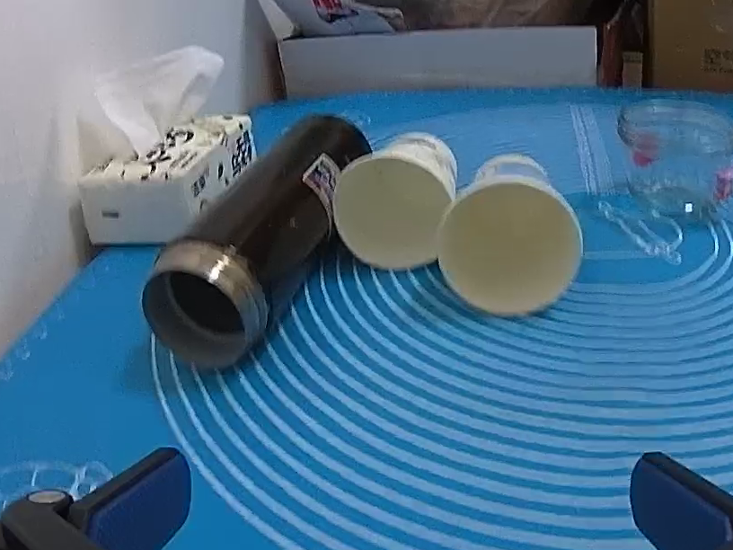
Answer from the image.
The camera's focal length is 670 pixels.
For this image, determine the depth of the black flask. Use millimetres. Reply in plain English. Answer: Judging by eye, the black flask is 311 mm from the camera.
What's the distance from my viewpoint to the tissue box, in millimetres? Reply in plain English. Answer: Seen from the camera, the tissue box lies at a depth of 415 mm.
More than 80 mm wide: is that true of the black flask? Return a boolean. Answer: false
